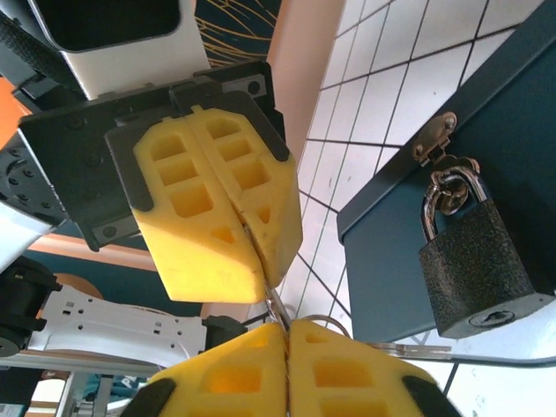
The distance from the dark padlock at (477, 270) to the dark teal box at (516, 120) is 4.8 centimeters.
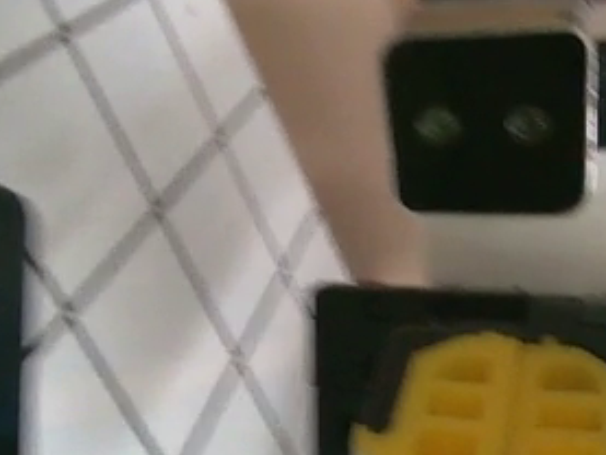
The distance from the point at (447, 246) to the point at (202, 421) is 27.2 centimeters.
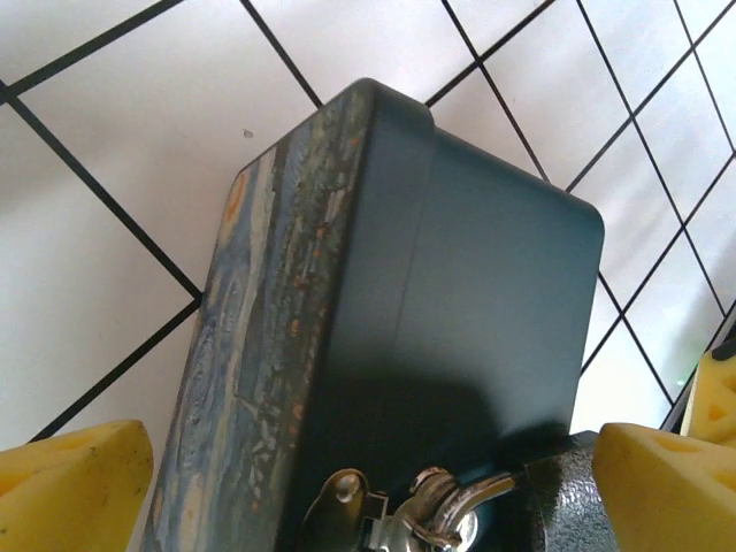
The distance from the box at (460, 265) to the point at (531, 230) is 2.3 centimeters.
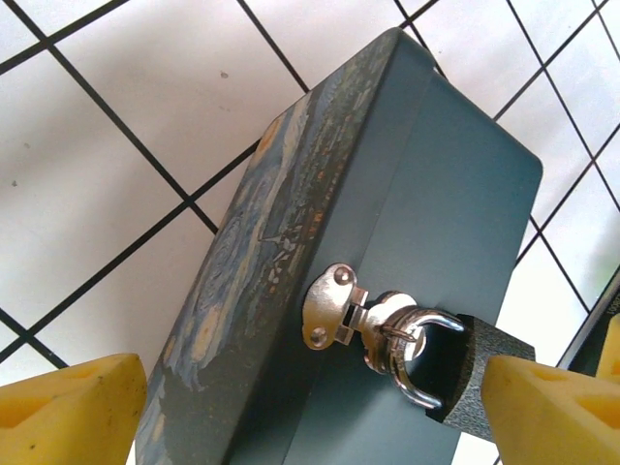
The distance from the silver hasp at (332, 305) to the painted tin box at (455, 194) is 5.4 centimeters.
